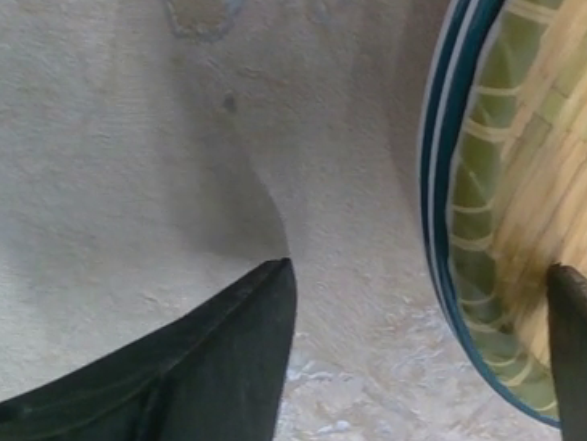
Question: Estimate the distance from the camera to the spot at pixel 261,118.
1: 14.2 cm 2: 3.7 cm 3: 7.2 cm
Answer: 1

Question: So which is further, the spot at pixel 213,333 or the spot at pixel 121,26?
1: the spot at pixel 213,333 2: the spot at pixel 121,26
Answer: 2

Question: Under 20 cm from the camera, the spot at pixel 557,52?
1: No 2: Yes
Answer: 2

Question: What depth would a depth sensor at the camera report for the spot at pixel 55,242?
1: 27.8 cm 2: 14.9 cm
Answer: 2

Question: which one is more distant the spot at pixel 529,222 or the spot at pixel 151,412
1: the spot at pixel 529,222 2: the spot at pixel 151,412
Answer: 1

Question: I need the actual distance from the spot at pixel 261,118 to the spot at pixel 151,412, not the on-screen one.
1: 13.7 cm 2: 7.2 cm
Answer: 2

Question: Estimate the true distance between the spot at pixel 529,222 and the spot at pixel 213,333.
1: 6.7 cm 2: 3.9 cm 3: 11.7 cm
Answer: 1

